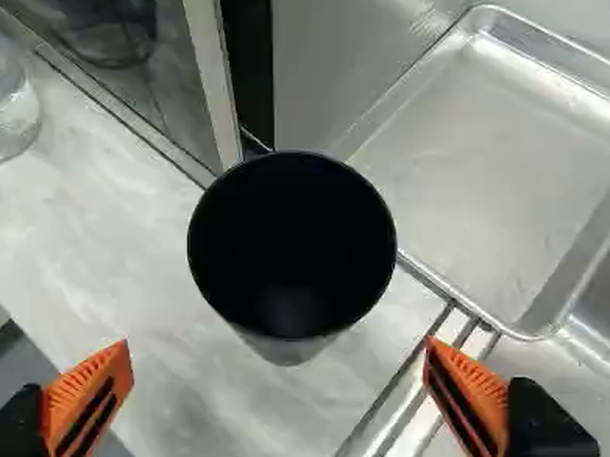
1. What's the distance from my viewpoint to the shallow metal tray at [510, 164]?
About 37.2 cm from the camera.
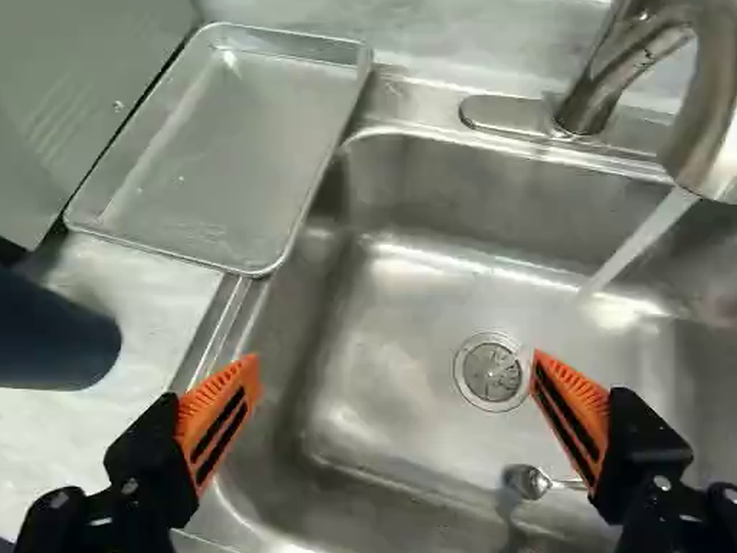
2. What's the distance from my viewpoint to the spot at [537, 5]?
About 33.5 cm from the camera.
